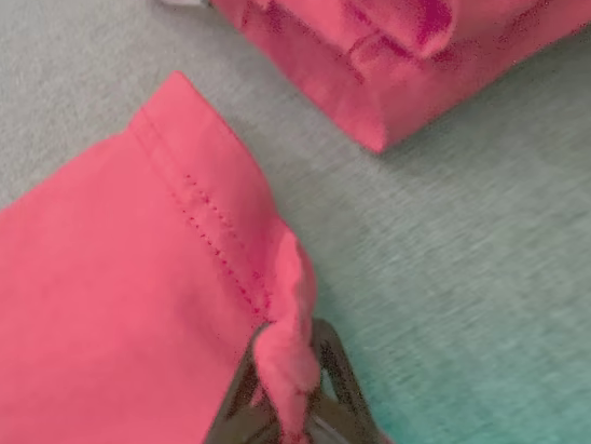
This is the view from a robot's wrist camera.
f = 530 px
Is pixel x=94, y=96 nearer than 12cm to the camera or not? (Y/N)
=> N.
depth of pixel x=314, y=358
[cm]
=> That's 9.0cm.
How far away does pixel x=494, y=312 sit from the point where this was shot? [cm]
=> 10.5cm.
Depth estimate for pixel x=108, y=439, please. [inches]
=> Pixel x=108, y=439 sits about 4.1in away.
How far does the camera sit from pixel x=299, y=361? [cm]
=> 8.6cm from the camera.
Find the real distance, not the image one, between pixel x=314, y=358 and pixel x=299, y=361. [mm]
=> About 5mm, straight-line.
